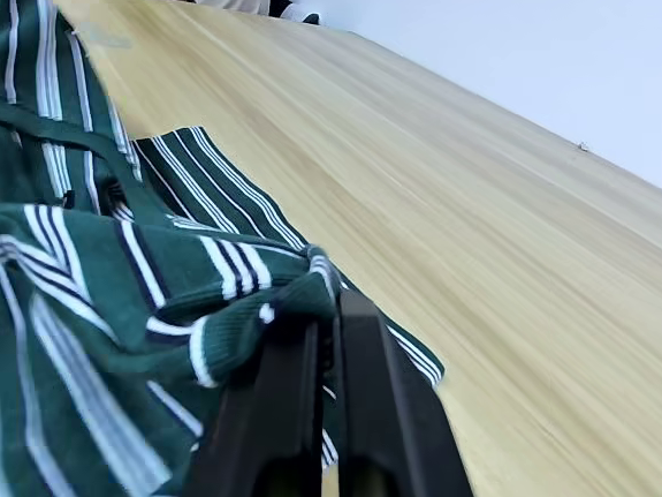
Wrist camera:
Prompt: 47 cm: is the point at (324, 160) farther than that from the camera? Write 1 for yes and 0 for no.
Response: 0

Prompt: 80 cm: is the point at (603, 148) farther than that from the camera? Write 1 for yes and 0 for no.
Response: 0

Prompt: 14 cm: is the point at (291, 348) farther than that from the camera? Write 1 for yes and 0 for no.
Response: 0

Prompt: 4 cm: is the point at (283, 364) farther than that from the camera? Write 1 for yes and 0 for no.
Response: 1

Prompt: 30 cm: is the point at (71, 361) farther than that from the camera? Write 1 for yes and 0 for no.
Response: 0

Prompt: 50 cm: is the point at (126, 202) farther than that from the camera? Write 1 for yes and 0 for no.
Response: 0

